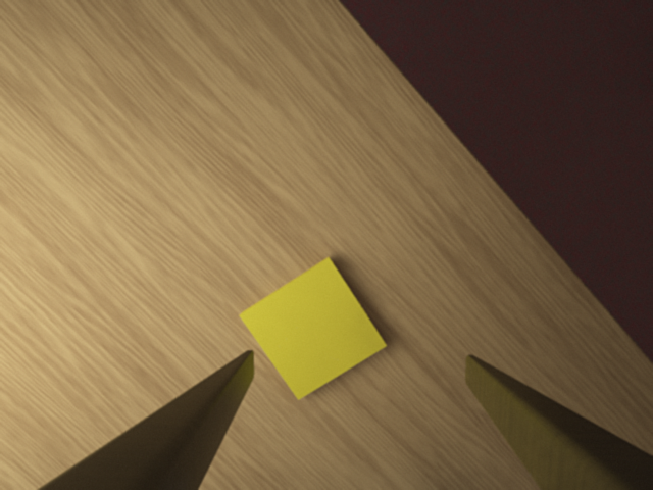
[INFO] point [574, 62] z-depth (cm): 106
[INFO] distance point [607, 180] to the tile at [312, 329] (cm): 139
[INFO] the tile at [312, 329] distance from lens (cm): 22
